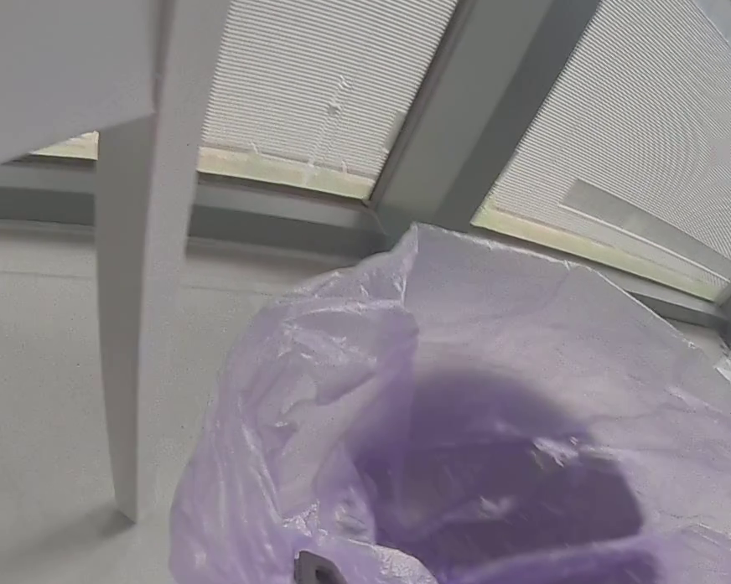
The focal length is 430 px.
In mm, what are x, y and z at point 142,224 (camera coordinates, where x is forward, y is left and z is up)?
(127, 70, 23)

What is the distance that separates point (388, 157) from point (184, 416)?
498mm

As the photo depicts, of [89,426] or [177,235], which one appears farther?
[89,426]

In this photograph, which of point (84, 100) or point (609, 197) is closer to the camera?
point (84, 100)

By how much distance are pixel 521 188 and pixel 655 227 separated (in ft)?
1.554

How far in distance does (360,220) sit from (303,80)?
232 mm

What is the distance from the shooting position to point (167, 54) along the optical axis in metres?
0.093

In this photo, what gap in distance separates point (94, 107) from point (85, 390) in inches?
15.37

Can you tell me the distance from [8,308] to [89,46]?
1.561 ft

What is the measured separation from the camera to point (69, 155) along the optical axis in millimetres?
520

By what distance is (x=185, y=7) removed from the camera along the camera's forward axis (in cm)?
8.9

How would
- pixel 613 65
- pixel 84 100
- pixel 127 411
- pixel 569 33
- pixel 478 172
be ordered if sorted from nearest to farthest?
pixel 84 100 < pixel 127 411 < pixel 569 33 < pixel 478 172 < pixel 613 65

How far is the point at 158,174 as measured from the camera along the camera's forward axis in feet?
0.385

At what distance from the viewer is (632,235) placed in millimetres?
996

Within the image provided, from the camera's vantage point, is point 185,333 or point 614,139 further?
point 614,139

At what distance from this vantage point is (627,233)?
98.5 cm

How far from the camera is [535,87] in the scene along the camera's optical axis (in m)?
0.487

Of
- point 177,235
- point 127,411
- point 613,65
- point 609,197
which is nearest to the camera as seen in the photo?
point 177,235

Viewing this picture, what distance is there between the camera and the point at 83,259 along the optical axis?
49.0 cm

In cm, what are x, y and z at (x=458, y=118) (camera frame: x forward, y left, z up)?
(55.5, -12.5, 22.4)

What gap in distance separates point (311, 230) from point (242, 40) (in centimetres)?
28.8

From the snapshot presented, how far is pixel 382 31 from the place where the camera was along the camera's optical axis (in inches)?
22.02

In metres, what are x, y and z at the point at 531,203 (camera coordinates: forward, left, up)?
(0.836, -0.324, 0.173)
